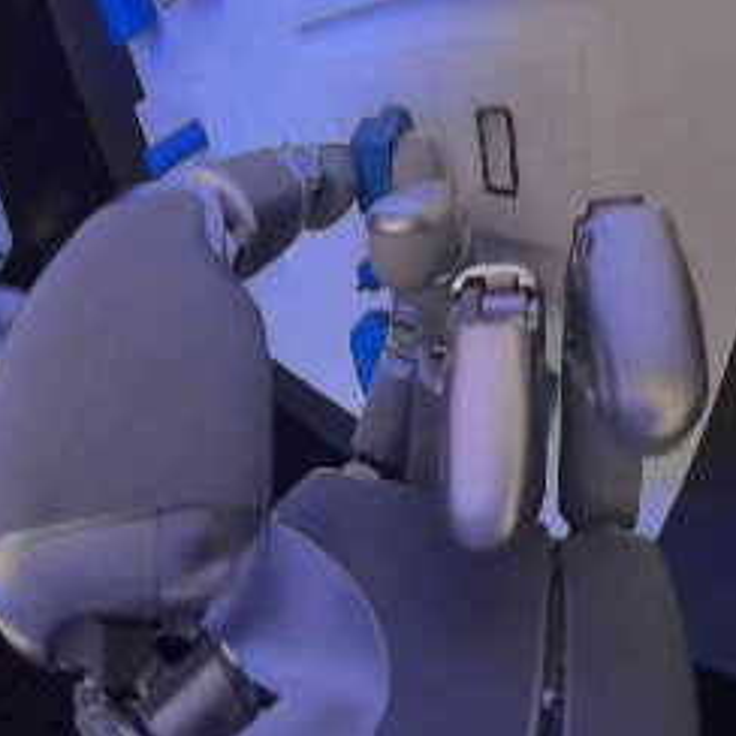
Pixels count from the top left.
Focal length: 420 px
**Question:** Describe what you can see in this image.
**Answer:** A grey robotic hand with jointed fingers reaches over a pale surface with several blue objects on it and a dark rectangular outline near the top.

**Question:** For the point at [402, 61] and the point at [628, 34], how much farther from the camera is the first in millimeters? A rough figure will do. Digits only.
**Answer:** 41

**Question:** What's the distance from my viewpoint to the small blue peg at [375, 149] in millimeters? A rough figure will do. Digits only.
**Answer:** 118

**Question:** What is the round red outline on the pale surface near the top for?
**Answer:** The outline there is dark and rectangular, not round and red, and its purpose isn't clear from the picture.

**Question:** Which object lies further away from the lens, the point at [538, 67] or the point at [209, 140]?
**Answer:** point at [209, 140]

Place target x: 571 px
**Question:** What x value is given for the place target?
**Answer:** The place target's x value is 571 px.

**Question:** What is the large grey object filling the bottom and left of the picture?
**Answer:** It is a robotic hand with jointed fingers.

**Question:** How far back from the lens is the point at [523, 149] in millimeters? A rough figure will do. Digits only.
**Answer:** 106

